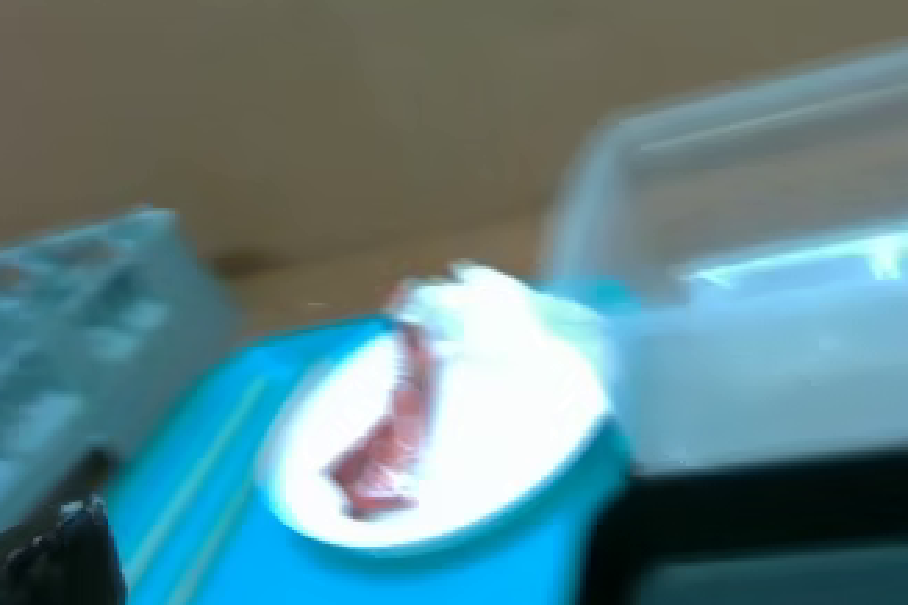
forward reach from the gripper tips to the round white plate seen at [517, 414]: 12.1 inches
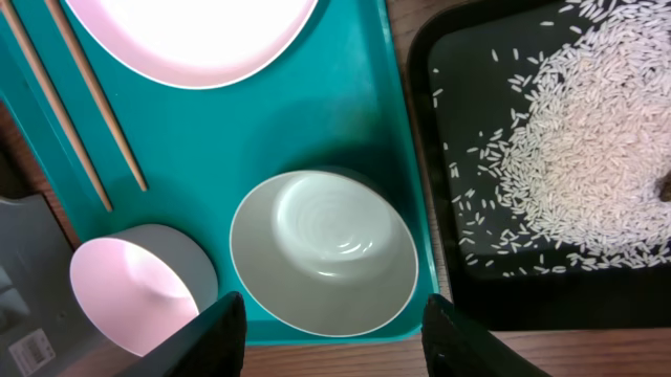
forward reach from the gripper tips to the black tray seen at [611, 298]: 3.9 inches
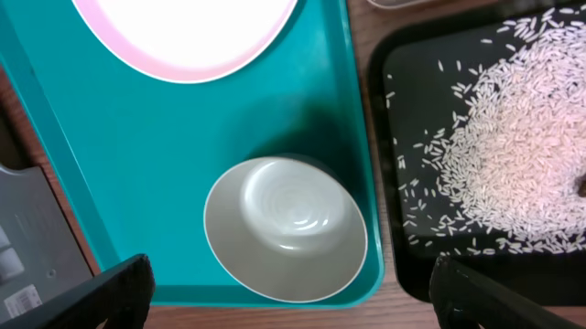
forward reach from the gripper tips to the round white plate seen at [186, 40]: 6.6 inches
